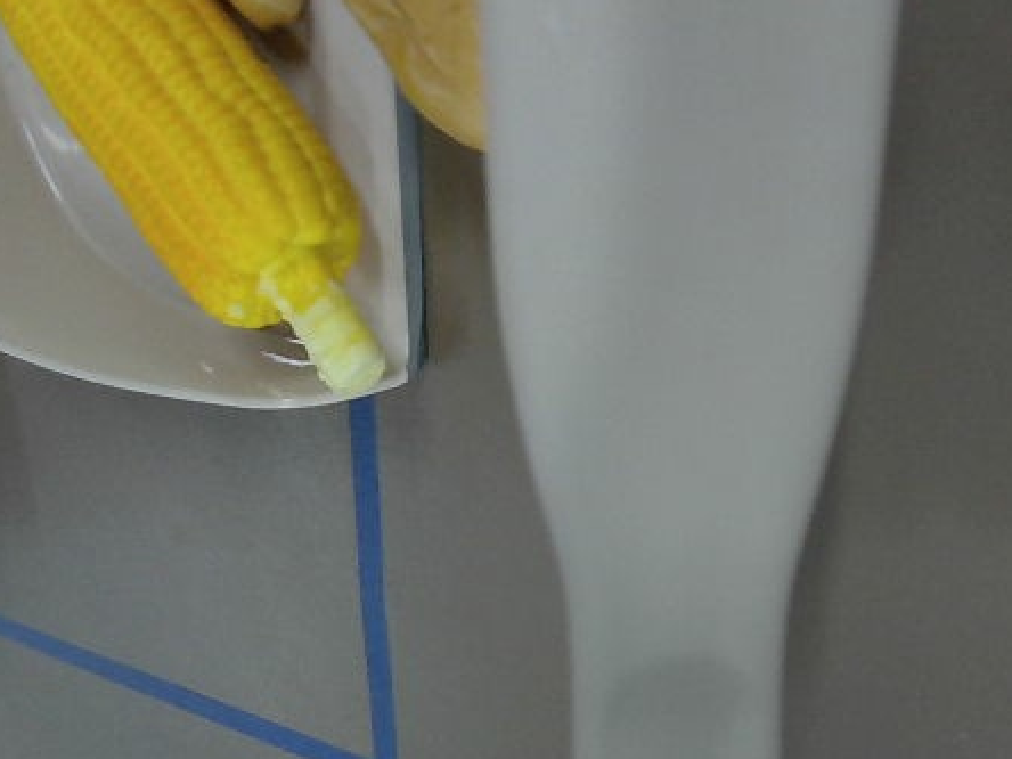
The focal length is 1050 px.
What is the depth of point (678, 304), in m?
0.106
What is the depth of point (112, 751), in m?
0.441
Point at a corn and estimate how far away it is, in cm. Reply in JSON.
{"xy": [213, 156], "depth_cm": 23.6}
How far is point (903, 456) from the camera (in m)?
0.226
